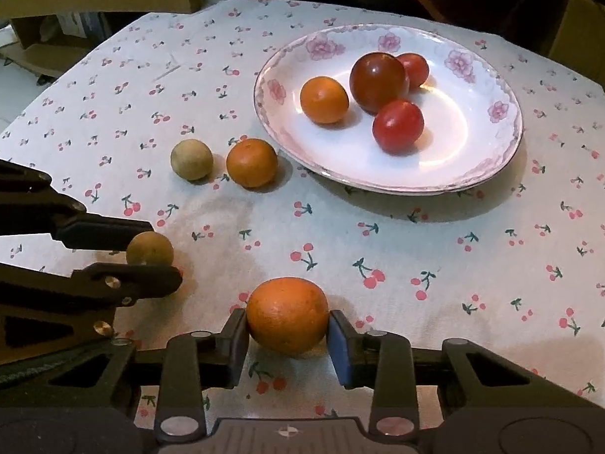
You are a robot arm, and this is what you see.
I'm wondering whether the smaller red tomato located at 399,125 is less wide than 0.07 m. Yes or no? Yes
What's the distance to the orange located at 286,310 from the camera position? 0.130 m
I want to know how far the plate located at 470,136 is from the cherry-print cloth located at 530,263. 0.096 m
